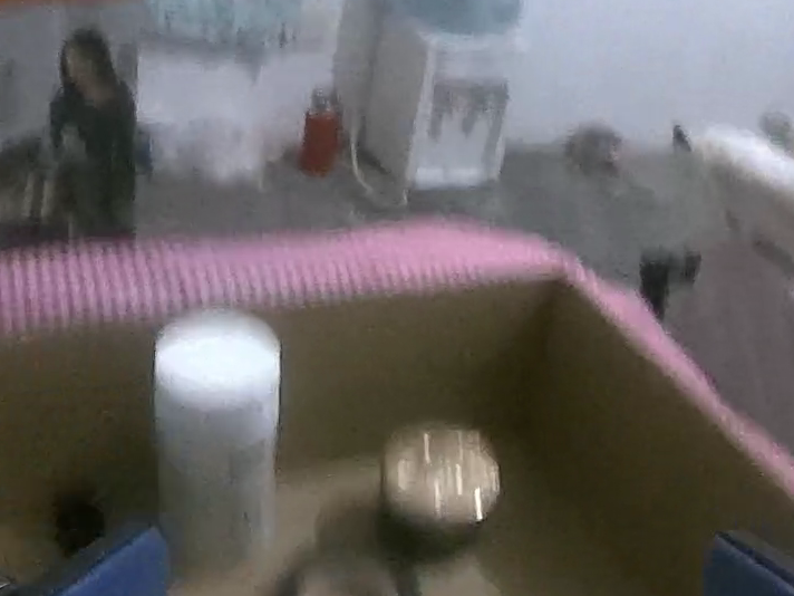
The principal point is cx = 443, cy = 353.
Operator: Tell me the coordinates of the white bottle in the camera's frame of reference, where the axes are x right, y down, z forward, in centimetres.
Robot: (-8.6, 3.7, 31.5)
